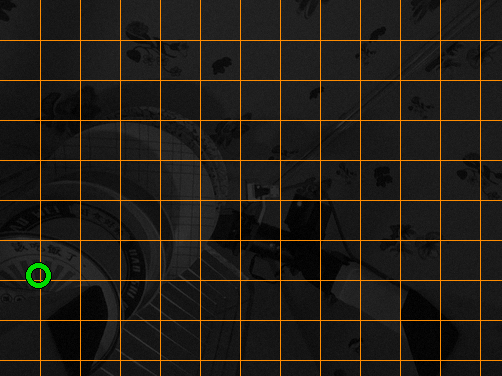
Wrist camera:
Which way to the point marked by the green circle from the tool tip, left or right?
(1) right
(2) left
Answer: (2) left
